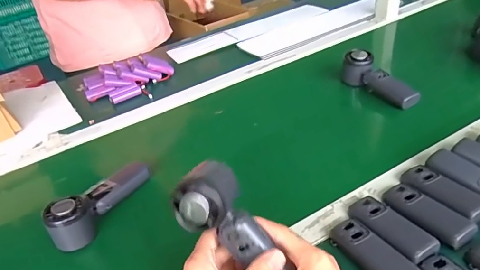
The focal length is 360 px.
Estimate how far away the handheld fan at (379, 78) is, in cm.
67.8
